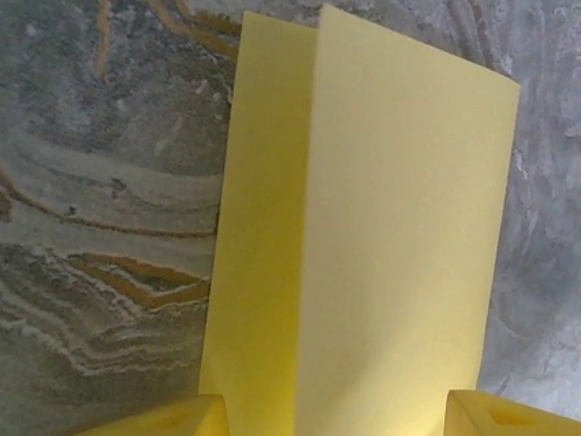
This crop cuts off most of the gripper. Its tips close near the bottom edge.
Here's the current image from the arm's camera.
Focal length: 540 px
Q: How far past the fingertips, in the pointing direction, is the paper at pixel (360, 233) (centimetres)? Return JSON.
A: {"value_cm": 2.5}
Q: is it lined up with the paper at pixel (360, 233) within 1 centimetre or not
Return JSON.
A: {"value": false}
